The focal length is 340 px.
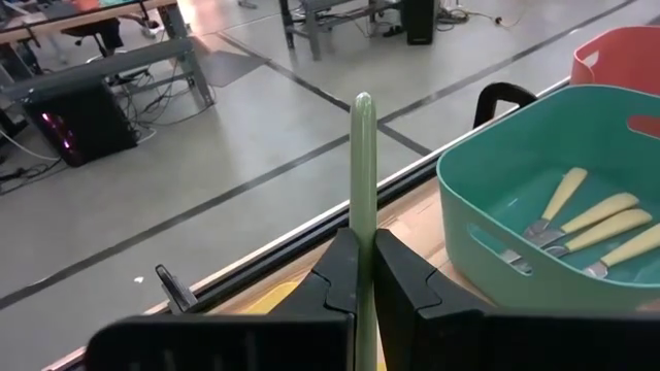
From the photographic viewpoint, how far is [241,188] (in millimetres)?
1977

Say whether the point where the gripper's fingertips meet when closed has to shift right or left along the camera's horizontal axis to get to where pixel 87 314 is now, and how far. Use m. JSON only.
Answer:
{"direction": "left", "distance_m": 1.067}

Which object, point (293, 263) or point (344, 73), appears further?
point (344, 73)

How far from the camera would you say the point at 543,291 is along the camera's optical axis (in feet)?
0.815

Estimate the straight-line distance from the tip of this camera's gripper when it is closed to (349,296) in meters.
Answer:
0.047

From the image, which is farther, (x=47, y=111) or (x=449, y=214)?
(x=47, y=111)

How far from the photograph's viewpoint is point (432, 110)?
2.334m

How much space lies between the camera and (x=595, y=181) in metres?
0.421

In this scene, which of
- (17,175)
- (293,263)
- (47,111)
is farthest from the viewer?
(17,175)

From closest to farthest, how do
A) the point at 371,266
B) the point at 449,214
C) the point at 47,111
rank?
the point at 371,266
the point at 449,214
the point at 47,111

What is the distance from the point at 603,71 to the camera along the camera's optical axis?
20.53 inches

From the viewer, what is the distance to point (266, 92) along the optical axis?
117.52 inches

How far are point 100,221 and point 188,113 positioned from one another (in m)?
1.234

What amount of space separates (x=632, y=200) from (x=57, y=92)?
282.9 centimetres

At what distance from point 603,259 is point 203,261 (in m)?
1.551

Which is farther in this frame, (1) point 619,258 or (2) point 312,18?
(2) point 312,18

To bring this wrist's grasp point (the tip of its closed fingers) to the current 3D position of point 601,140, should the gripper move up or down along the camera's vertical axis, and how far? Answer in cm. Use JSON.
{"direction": "up", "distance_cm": 7.7}

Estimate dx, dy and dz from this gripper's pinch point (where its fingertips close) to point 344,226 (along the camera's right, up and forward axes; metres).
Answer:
(0.006, -0.030, 0.320)

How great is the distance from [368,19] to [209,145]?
9.261 ft

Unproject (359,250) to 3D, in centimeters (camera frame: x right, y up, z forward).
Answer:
(0.7, -1.7, 9.1)

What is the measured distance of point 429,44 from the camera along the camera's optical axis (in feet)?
10.906

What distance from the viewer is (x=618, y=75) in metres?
0.526

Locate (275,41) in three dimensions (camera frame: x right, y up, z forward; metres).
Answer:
(-0.678, 1.765, 4.009)

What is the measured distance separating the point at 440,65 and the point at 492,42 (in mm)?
694

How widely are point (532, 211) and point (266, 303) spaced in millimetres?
329

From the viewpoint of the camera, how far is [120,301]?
1461 mm

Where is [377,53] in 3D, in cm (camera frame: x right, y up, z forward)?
(46.0, 135.8, 334.6)
